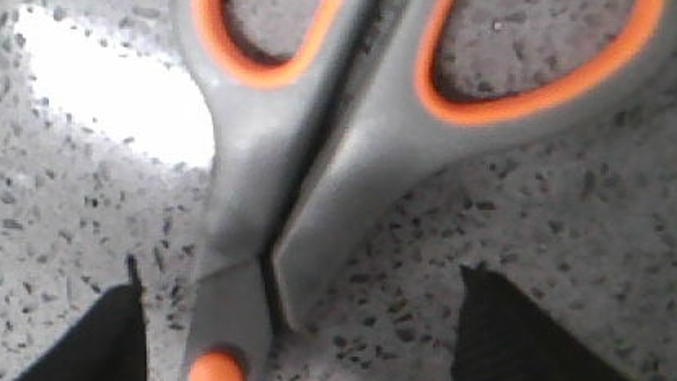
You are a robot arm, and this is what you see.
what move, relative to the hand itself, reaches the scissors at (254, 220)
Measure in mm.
9 to the left, 8 up and 21 forward

